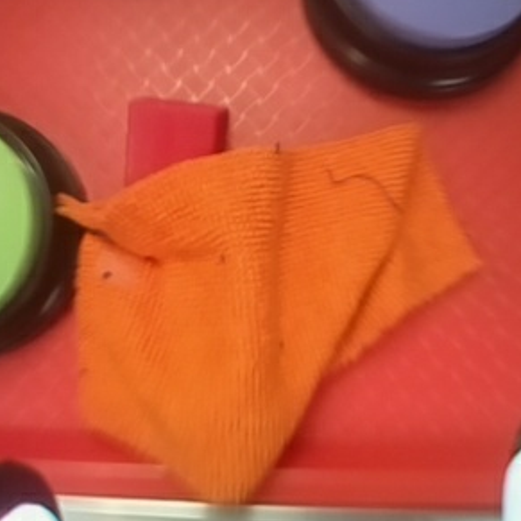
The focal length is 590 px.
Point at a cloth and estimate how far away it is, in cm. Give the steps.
Position in the image: (249, 303)
Opposite edges: (80, 349), (443, 296)
Size in pixels = √((443 − 80)² + (349 − 296)²) = 367 px
Real size ≈ 13.2 cm
Distance from the camera = focal length × real size ÷ size in pixels = 590 × 13.2 ÷ 367 = 21.2 cm
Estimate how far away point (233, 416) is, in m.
0.192
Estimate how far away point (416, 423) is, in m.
0.212
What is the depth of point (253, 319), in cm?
19.5
